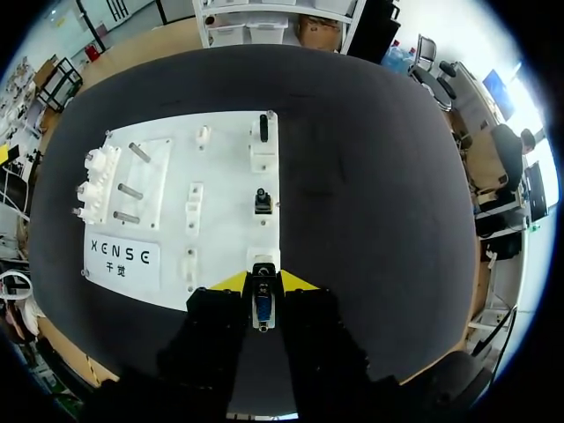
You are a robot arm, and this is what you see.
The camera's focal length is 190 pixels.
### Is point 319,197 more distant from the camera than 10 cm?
Yes

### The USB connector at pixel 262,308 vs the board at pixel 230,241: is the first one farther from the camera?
No

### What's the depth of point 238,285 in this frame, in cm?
Depth: 8.7 cm.

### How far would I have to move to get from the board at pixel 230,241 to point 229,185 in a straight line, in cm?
6.1 cm or so.

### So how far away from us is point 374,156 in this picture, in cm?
Roughly 23.3 cm.

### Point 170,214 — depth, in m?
Roughly 0.193 m from the viewpoint.

